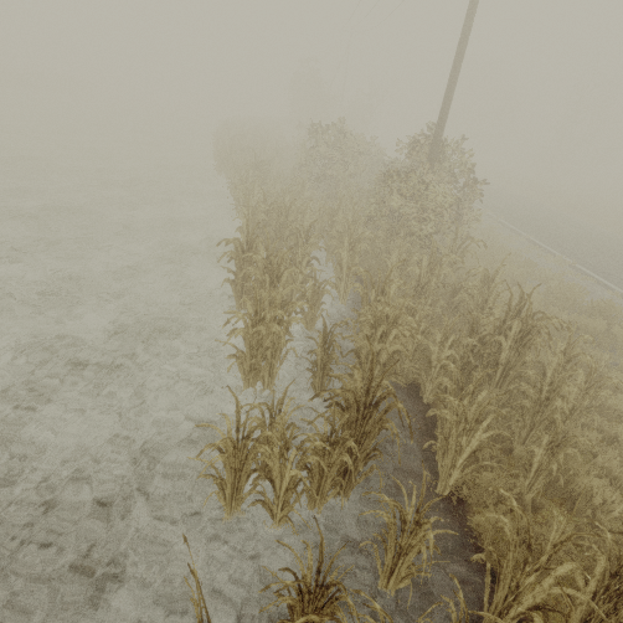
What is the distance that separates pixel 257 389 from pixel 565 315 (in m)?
7.74

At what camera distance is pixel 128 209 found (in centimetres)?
1263

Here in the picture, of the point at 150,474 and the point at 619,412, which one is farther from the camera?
the point at 619,412

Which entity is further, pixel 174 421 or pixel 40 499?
pixel 174 421

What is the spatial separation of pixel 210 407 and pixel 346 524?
2347 mm

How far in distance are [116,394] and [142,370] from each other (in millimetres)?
604

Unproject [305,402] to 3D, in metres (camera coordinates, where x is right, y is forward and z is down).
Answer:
(-0.10, 6.12, 1.37)

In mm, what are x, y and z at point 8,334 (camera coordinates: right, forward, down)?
(-4855, 6061, 361)

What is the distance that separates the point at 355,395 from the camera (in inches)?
156

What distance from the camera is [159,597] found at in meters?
3.56

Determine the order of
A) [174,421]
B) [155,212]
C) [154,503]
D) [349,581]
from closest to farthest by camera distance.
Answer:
1. [349,581]
2. [154,503]
3. [174,421]
4. [155,212]

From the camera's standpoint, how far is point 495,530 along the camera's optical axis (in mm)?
4349

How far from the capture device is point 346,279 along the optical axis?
8857mm

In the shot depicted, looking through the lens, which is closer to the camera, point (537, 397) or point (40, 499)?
point (40, 499)

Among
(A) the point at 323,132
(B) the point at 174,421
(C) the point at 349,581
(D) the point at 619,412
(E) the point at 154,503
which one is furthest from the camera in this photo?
(A) the point at 323,132

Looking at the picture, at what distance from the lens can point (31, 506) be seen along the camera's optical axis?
12.9 ft

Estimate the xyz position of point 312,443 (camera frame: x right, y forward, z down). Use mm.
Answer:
(-7, 3808, 1226)

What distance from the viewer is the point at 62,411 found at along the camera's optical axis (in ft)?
16.5

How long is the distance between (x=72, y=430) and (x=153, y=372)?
141 centimetres

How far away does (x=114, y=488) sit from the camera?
4.31m

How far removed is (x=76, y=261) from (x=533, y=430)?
9.27 meters

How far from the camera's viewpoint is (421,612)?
3895mm

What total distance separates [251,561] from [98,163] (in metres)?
19.2
